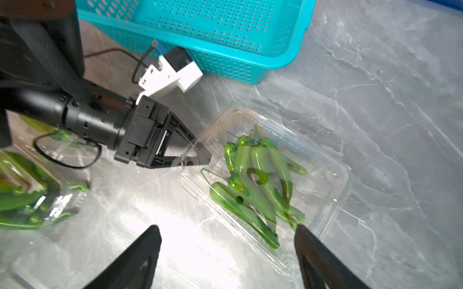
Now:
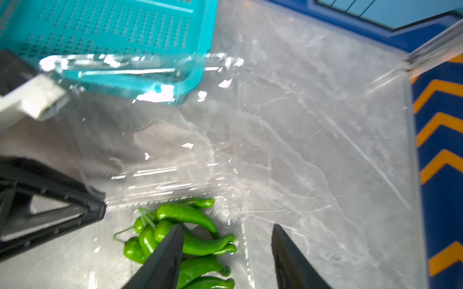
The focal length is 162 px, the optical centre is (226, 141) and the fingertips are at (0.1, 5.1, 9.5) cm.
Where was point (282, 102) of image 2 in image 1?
[366, 88]
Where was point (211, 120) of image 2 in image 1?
[285, 98]
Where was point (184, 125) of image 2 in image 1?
[258, 99]
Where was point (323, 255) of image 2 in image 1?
[394, 257]
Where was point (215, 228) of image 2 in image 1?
[288, 192]
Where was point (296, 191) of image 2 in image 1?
[369, 183]
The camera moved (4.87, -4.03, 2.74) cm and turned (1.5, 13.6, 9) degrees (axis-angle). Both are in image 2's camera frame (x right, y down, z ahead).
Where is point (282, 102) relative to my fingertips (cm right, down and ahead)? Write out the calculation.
Same point in image 1: (366, 88)
Lens distortion: small
Without the rotation = (366, 88) rotated by (-1.5, -13.6, -9) degrees = (301, 85)
Shift in x = 301 - 282 = 19 px
Pixels from centre = 301 - 226 = 75 px
Depth = (focal length × move right - pixels from centre × move ahead) / shift = (162 × 4.87 - 75 × 2.74) / 19 = (788.94 - 205.5) / 19 = 583.44 / 19 = 30.7 cm
Right of the camera ≈ 10.7 cm
Down from the camera ≈ -6.9 cm
From the fingertips = (right, down, depth) - fingertips = (10.7, -6.9, 30.7) - (0.1, 5.1, 9.5) = (10.6, -12.0, 21.2) cm
Between the fingers? no
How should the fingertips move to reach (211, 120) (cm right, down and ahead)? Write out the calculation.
Same point in image 1: (285, 98)
Lens distortion: small
Without the rotation = (285, 98) rotated by (-1.5, -13.6, -9) degrees = (238, 99)
Shift in x = 238 - 211 = 27 px
Pixels from centre = 238 - 226 = 12 px
Depth = (focal length × move right - pixels from centre × move ahead) / shift = (162 × 4.87 - 12 × 2.74) / 27 = (788.94 - 32.88) / 27 = 756.06 / 27 = 28.0 cm
Right of the camera ≈ -2.6 cm
Down from the camera ≈ -3.4 cm
From the fingertips = (right, down, depth) - fingertips = (-2.6, -3.4, 28.0) - (0.1, 5.1, 9.5) = (-2.7, -8.5, 18.5) cm
Between the fingers? no
